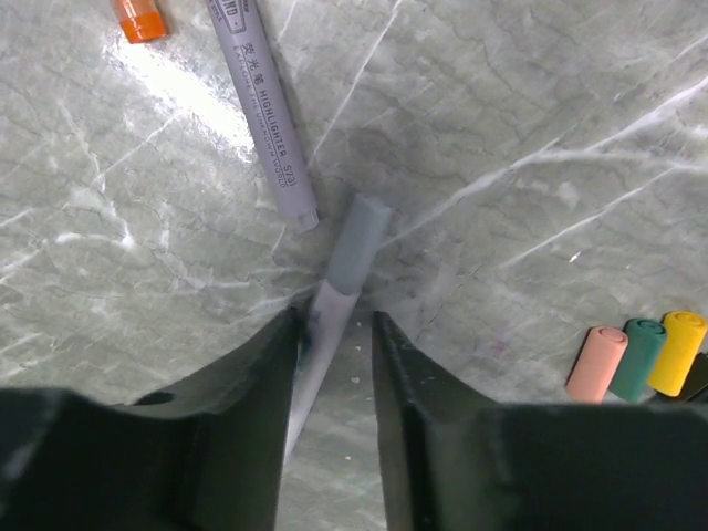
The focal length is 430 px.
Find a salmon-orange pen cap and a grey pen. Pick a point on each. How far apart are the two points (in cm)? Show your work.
Salmon-orange pen cap: at (138, 16), depth ≈ 10.1 cm
Grey pen: at (235, 17), depth ≈ 10.4 cm
Difference in the image plane ≈ 2.2 cm
Depth difference = 10.4 - 10.1 = 0.3 cm
Distance = sqrt(difference in the image plane^2 + depth difference^2) = sqrt(2.2^2 + 0.3^2) = 2.2 cm
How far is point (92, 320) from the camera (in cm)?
15.0
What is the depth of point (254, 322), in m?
0.153
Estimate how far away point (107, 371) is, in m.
0.161
